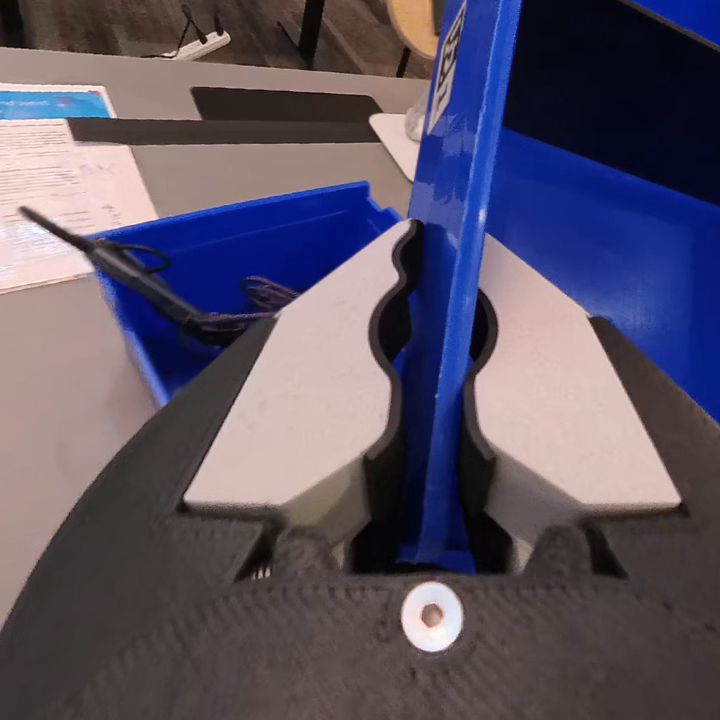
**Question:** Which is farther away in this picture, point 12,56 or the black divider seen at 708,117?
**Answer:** Point 12,56

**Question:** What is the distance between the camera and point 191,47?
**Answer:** 1523 millimetres

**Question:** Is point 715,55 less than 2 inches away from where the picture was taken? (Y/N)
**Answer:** N

